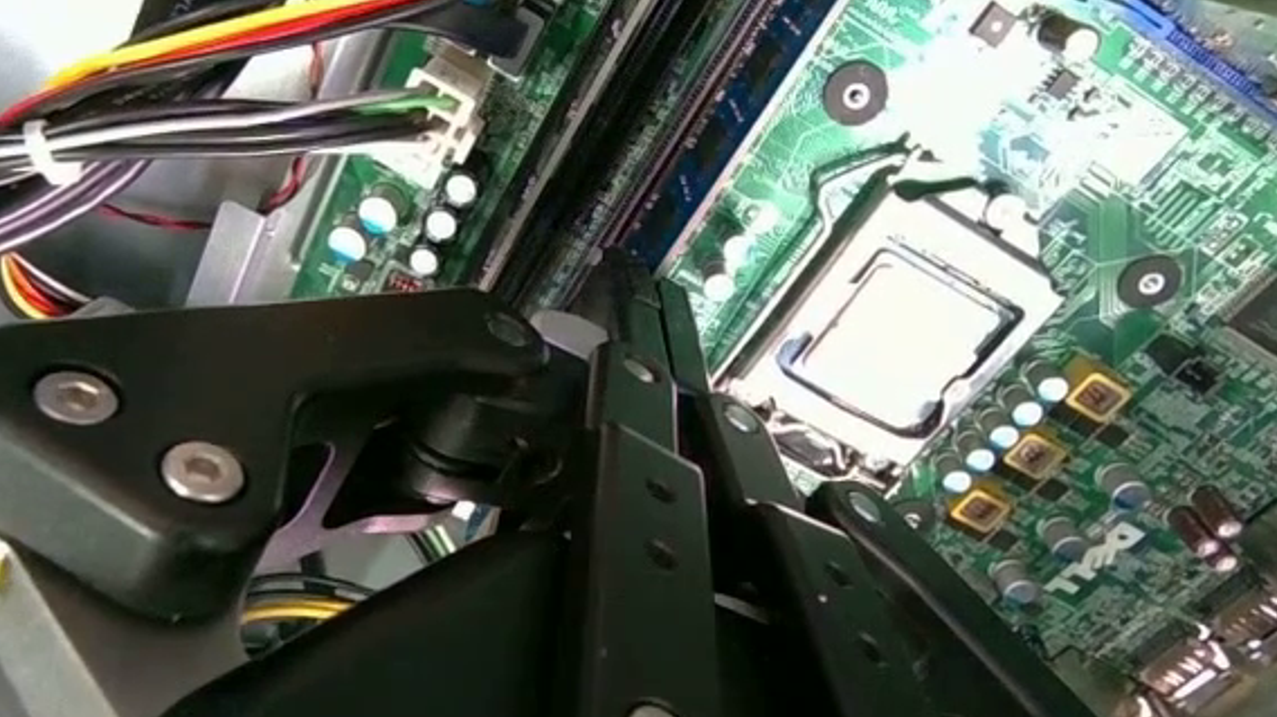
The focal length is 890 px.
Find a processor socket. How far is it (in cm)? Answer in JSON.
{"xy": [913, 304], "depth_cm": 18.3}
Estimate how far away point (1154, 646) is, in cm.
23.2
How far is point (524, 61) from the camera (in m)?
0.17
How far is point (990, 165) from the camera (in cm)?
17.2
